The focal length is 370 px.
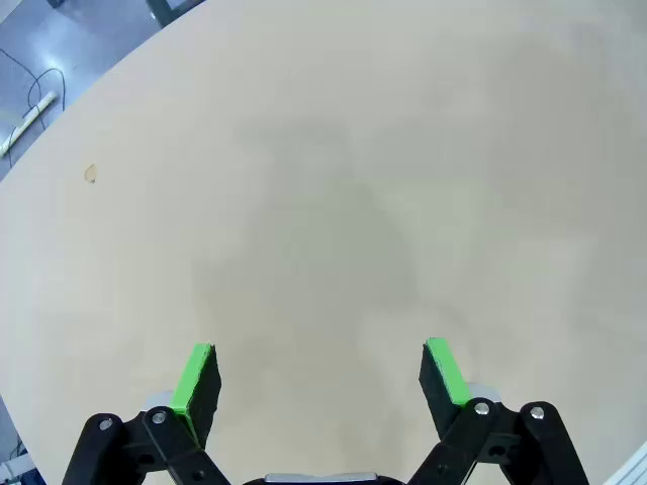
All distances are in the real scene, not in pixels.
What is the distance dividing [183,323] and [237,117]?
0.166 metres

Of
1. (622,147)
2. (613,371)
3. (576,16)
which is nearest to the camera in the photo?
(613,371)

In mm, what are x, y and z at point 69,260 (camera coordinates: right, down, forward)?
(-230, 11, 278)

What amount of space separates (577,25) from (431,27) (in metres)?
0.171

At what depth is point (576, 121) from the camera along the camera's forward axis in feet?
0.814

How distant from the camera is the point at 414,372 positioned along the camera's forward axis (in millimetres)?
239

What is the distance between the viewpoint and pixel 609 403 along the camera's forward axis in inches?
8.49

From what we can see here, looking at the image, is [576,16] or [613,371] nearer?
[613,371]

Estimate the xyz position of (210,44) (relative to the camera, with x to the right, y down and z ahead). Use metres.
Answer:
(-0.103, -0.186, 0.291)

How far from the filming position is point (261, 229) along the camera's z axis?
262 mm

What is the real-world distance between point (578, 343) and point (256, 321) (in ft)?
0.806

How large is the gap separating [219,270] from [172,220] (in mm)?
57

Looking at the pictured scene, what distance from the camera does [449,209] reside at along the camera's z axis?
25.1 cm

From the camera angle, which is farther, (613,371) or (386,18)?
(386,18)

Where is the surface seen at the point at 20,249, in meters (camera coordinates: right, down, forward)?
(-0.312, 0.001, 0.288)

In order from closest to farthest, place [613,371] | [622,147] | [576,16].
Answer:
[613,371], [622,147], [576,16]

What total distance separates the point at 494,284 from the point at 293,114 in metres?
0.196

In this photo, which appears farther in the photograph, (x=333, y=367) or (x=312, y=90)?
(x=312, y=90)

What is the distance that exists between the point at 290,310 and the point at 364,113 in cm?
15.6

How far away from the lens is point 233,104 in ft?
0.914

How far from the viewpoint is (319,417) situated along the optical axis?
241mm

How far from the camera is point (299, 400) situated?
0.244m

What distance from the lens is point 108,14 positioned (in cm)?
138.3
